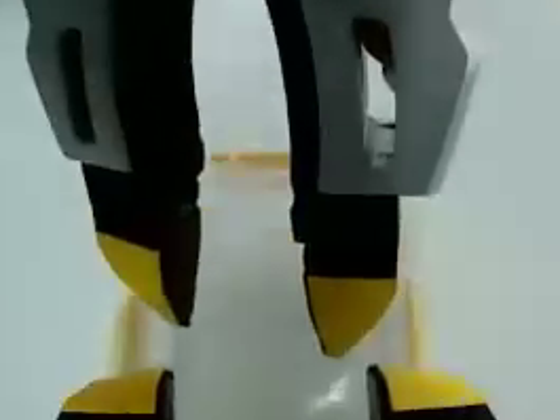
The distance from the camera to point 244,22 minus the distance to point 379,309 comes out to 24 cm.
From the lens, point 148,393 is about 9 cm away.
From the camera's viewpoint, the farther of point 231,239 and point 218,51 is point 218,51.
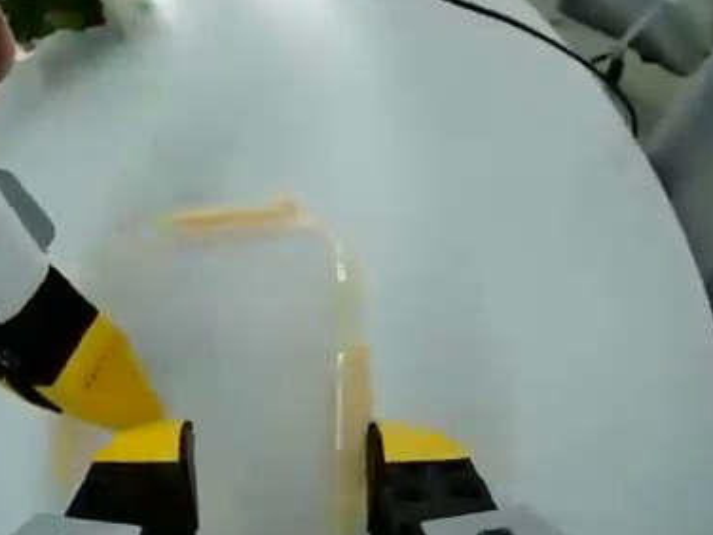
The distance from the camera to point 234,425 minus the distance to point 383,435 comes out to 9 cm.
From the lens, point 490,76 is about 30 cm away.
From the camera's viewpoint, the farther of point 97,90 and point 205,317 is point 97,90.
